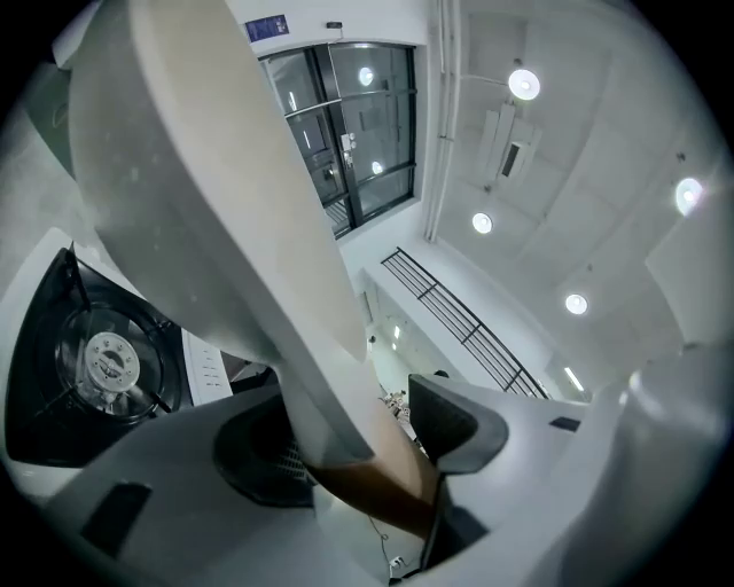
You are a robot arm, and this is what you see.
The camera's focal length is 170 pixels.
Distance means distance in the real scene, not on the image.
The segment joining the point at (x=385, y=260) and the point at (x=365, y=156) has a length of 285 centimeters.
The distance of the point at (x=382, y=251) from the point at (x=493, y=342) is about 378 centimeters.
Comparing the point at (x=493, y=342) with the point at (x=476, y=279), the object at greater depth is the point at (x=476, y=279).
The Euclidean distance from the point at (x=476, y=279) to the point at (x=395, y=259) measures 246 centimeters.
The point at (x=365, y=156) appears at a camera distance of 290 centimeters.
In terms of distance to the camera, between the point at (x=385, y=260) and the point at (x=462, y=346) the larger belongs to the point at (x=385, y=260).
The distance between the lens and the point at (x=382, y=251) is 484 centimeters.
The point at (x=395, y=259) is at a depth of 504 centimeters.
